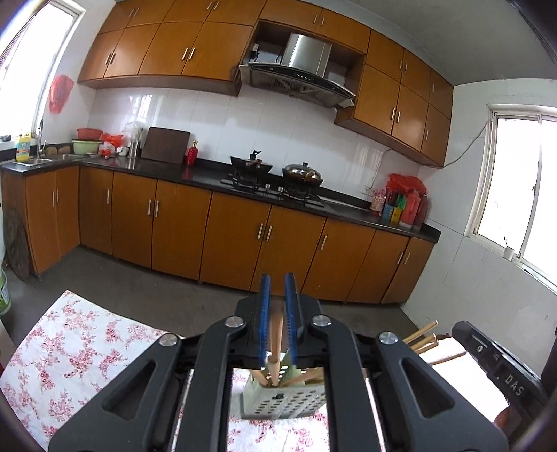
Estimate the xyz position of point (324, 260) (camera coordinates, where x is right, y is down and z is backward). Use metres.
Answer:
(0.333, 0.243, -1.501)

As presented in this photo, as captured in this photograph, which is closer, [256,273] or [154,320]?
[154,320]

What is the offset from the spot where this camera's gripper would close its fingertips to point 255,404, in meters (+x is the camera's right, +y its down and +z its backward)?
(-0.030, 0.203, -0.081)

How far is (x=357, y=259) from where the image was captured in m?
1.53

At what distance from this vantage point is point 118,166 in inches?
44.70

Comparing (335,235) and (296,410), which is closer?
(296,410)

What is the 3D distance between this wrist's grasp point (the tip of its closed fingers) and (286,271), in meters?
1.39

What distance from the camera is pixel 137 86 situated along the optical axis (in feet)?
4.47

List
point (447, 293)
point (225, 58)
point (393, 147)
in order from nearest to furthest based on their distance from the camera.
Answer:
point (225, 58)
point (447, 293)
point (393, 147)

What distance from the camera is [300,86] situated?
132.8cm

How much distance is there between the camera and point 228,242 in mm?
1374

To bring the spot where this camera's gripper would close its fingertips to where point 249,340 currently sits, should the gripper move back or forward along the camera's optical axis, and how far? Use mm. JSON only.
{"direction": "back", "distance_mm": 58}

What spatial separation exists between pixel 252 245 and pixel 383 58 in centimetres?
186.5

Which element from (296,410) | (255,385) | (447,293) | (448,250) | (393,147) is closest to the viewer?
(255,385)

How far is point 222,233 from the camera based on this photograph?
1349 mm

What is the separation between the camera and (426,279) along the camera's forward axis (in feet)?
5.29

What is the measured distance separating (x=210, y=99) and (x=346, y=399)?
1.99 meters

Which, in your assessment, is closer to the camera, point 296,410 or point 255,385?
point 255,385

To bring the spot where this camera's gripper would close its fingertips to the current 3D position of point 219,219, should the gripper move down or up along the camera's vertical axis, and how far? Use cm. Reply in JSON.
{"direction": "up", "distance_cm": 7.9}

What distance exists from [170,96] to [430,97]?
2.40 meters

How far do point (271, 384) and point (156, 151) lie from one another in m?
1.90

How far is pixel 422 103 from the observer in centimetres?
138.0

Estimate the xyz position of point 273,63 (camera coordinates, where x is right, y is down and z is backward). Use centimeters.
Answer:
(-2.8, -107.5, -112.1)

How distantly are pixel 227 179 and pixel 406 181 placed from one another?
1652 millimetres

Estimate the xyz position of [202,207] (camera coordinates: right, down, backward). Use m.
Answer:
(-0.469, -0.117, -1.276)

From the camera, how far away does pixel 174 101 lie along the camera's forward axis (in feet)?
4.96

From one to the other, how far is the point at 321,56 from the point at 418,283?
2.19 metres
